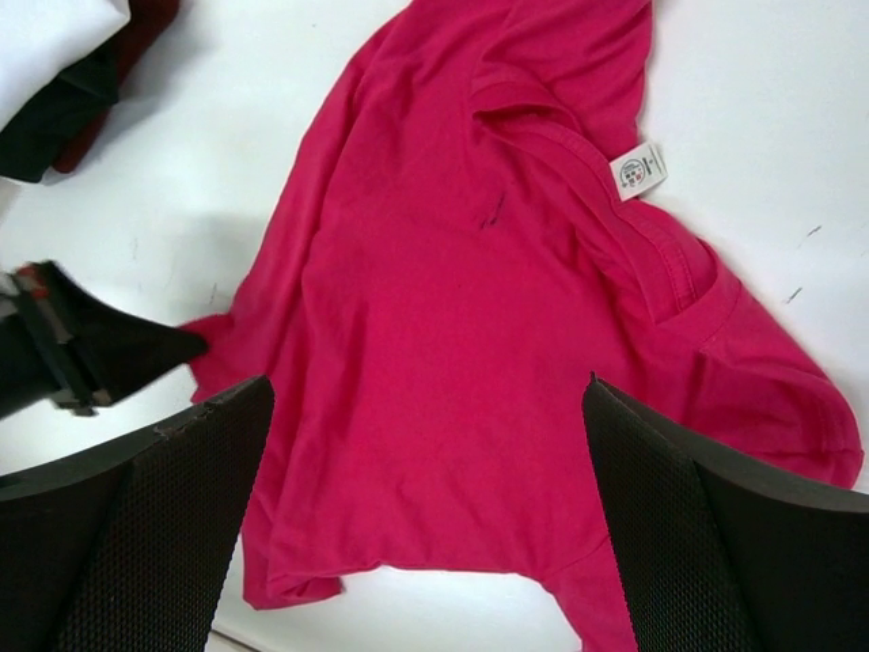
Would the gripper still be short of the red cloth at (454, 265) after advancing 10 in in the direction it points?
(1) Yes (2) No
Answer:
(2) No
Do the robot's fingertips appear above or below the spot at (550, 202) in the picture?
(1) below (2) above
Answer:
(1) below
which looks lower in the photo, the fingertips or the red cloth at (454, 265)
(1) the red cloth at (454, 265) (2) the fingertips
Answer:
(2) the fingertips
